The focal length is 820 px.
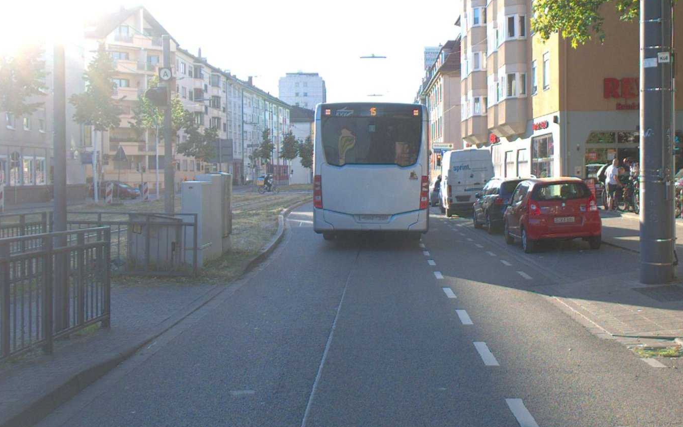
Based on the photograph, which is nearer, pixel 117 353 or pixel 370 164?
pixel 117 353

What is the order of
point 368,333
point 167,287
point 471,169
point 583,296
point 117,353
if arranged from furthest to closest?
point 471,169 > point 167,287 > point 583,296 > point 368,333 > point 117,353

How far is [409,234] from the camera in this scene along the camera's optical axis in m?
20.0

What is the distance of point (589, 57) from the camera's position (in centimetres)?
3357

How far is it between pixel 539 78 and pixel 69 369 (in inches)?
1330

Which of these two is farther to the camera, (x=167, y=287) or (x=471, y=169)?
(x=471, y=169)

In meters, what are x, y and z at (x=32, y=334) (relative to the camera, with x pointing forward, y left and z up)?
(6.59, 2.39, -0.89)

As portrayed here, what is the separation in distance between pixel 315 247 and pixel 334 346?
10.6 m

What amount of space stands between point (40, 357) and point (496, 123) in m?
39.6

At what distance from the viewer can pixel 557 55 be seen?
33.8 metres

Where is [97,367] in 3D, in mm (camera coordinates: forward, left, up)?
(6412, 1841, -1116)

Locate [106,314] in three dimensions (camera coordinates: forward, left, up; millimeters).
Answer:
(8225, 2284, -939)

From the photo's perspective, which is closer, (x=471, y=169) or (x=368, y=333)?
(x=368, y=333)

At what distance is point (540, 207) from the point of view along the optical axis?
53.9 ft

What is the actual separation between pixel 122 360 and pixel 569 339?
409 cm

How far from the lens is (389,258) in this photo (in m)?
15.9

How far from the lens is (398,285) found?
1188 centimetres

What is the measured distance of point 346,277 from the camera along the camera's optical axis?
12766mm

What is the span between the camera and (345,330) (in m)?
8.32

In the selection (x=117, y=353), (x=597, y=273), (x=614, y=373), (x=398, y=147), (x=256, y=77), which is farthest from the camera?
(x=256, y=77)

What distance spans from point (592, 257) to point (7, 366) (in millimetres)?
11056

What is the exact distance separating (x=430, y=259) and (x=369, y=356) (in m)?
8.57

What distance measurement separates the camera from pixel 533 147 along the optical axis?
39.7m
